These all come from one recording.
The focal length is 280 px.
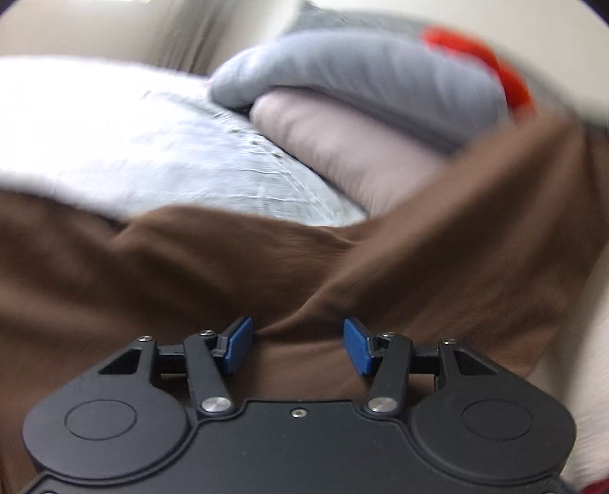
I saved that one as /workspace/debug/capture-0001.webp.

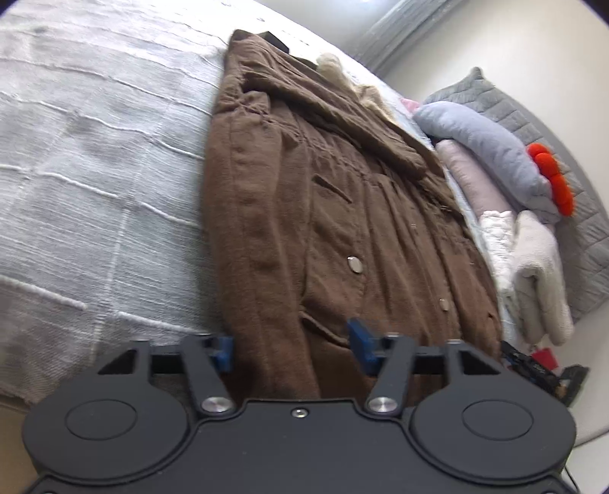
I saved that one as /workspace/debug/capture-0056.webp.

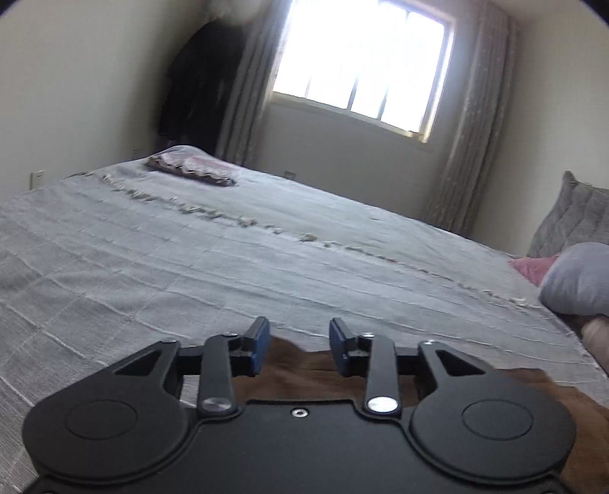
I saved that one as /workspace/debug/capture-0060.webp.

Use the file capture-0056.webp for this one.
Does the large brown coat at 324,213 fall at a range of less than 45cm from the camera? Yes.
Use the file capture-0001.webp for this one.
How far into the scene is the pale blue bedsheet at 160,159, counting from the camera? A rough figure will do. About 27cm.
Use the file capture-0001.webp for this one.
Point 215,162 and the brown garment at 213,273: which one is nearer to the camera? The brown garment at 213,273.
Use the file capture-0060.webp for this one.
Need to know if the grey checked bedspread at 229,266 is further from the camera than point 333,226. No.
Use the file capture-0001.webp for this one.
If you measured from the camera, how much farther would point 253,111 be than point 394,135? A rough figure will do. About 18cm.
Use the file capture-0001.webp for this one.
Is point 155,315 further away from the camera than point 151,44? No.
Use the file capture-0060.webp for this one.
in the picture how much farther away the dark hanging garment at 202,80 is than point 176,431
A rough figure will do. About 152cm.
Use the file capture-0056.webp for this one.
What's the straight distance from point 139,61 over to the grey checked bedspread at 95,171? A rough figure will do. About 18cm.
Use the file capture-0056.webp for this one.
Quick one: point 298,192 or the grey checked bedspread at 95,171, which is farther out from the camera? Point 298,192.
